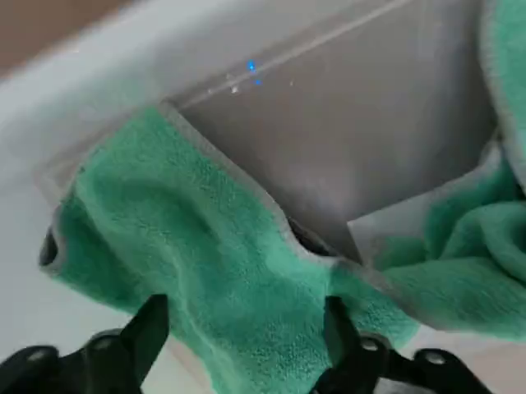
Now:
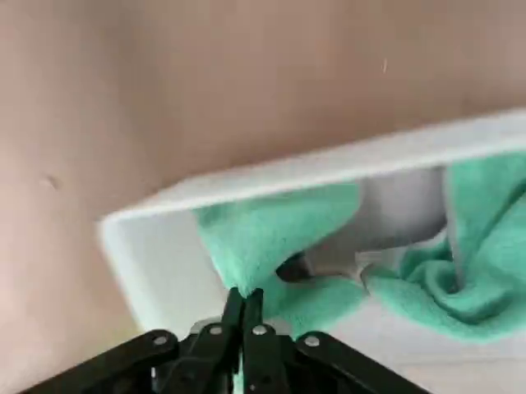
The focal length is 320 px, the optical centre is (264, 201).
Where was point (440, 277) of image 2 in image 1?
[512, 227]
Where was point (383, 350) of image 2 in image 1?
hidden
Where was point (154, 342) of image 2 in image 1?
on the gripper
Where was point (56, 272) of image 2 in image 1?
out of view
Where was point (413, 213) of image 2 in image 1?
[436, 126]
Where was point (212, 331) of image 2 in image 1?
on the gripper
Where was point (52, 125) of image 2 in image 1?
out of view
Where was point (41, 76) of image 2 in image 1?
out of view
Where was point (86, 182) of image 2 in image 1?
out of view
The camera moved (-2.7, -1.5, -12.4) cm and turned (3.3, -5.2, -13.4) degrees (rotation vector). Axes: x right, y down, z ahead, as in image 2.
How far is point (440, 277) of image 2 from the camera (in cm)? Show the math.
Match in image 1: (512, 227)
Lens distortion: small
With the camera's turn undone = (512, 227) rotated by (-3.3, 5.2, 13.4) degrees = (549, 314)
Shift in x = 549 − 440 = 109 px
Pixels from centre = 549 − 264 = 285 px
Depth = (focal length × move right − pixels from centre × move ahead) ÷ shift = (320 × (-2.7) − 285 × (-12.4)) ÷ 109 = (-864 − (-3534)) ÷ 109 = 2670 ÷ 109 = 24.5 cm
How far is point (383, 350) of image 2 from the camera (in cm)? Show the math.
Match in image 1: hidden, so can't triangulate
Estimated depth ≈ 31.7 cm
